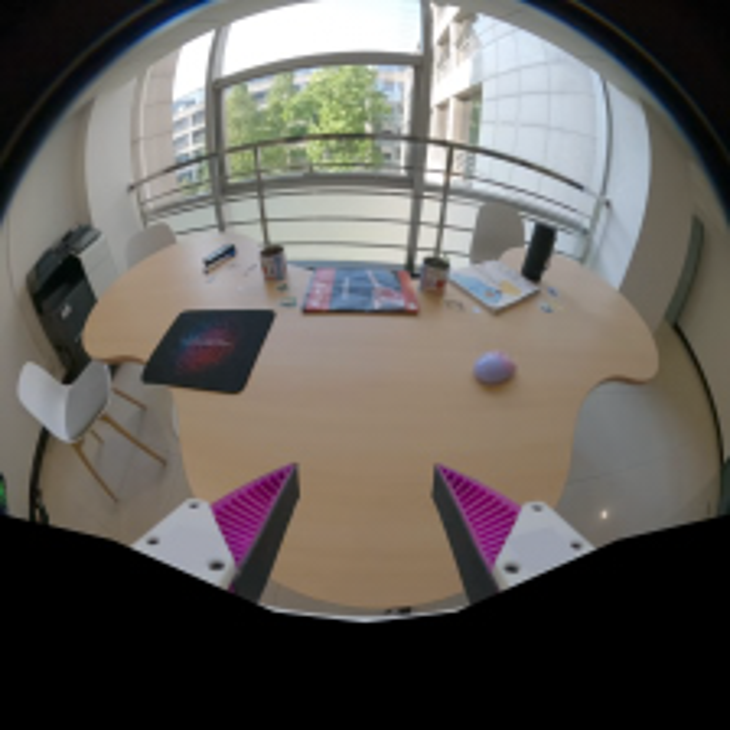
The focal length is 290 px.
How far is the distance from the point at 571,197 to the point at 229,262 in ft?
7.70

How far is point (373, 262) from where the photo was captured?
215.3 centimetres

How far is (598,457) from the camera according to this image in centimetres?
132.4

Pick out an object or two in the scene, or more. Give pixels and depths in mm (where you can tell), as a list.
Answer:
- black printer (63, 301)
- white chair (66, 405)
- small purple-grey mouse (493, 369): 509 mm
- dark mouse mat (210, 347): 571 mm
- wooden table (360, 425): 457 mm
- dark cup (431, 275): 679 mm

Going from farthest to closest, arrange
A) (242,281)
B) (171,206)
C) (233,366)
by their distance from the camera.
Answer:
(171,206) → (242,281) → (233,366)

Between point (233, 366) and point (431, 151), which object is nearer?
point (233, 366)

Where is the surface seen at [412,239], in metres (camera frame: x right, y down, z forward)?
(0.346, -0.922, 1.956)

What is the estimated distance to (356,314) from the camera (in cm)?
65.7

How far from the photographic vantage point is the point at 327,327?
2.040 feet

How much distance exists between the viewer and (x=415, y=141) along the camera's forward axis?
54.82 inches

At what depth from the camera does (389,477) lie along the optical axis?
0.40 meters

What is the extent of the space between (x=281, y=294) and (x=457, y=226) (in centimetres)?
160.4

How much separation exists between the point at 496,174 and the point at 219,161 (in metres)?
2.02

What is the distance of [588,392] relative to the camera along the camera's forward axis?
0.51m

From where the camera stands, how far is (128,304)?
0.71m

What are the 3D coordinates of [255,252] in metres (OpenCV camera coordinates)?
(-0.386, -0.393, 0.900)

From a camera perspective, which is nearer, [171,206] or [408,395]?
[408,395]

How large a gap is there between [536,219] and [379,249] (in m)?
1.30
